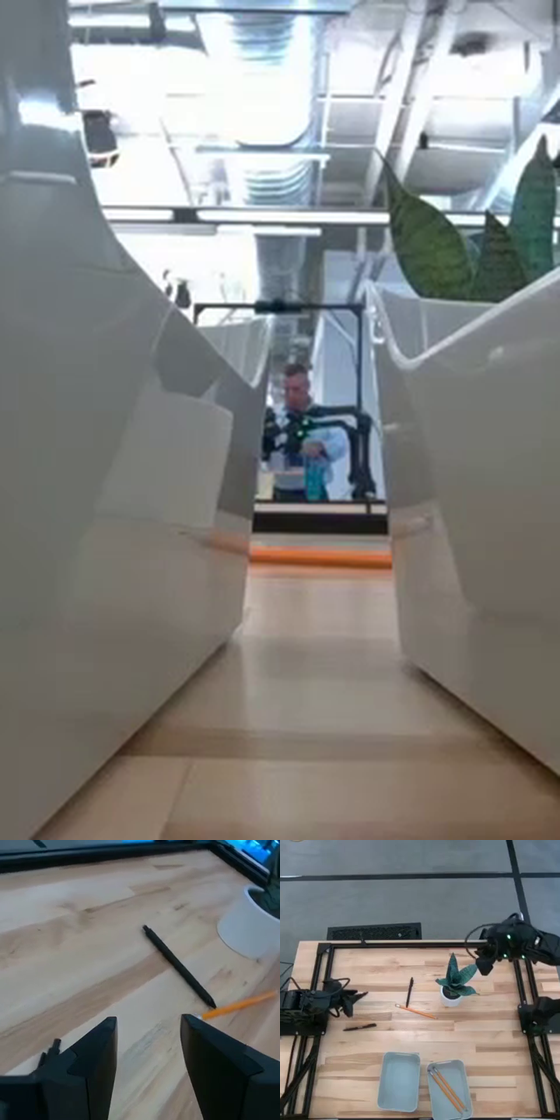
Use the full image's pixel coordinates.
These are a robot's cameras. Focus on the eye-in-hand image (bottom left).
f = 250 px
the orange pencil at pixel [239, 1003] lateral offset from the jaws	right by 14 cm
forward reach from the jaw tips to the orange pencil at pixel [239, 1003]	20 cm
